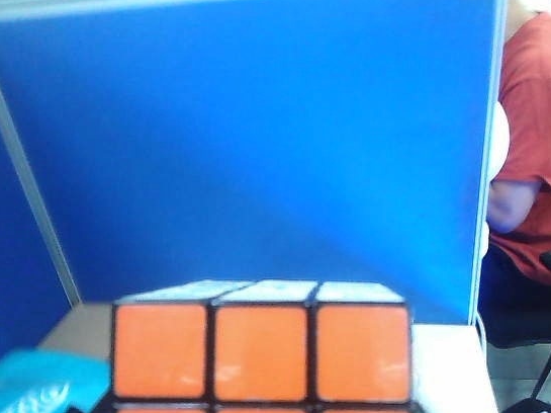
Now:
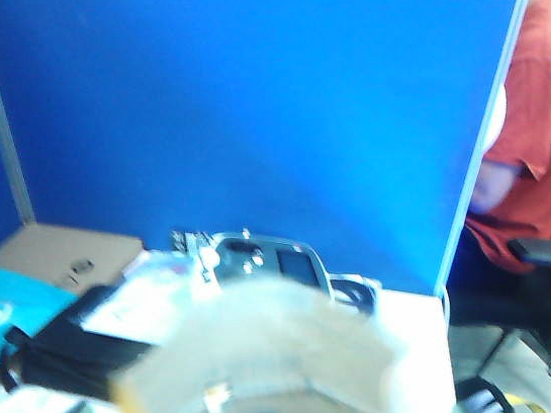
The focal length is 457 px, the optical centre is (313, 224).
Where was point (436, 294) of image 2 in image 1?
[470, 322]
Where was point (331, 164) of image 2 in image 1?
[345, 211]
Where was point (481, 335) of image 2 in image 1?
[534, 353]
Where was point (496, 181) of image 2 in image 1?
[518, 199]
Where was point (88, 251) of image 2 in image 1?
hidden
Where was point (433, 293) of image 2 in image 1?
[467, 322]
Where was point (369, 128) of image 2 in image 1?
[376, 173]
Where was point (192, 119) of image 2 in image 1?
[212, 189]
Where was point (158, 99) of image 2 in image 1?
[179, 176]
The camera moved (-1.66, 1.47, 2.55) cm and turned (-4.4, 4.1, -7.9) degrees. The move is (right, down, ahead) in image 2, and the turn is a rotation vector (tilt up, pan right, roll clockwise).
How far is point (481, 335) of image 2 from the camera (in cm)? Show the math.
Same point in image 1: (534, 353)
Lens distortion: small
With the camera's turn undone = (534, 353) rotated by (4.4, -4.1, 7.9) degrees = (475, 338)
Shift in x = 475 - 481 = -6 px, too small to triangulate
Depth ≈ 146.7 cm
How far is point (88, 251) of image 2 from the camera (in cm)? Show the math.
Same point in image 1: hidden, so can't triangulate
Depth ≈ 63.6 cm
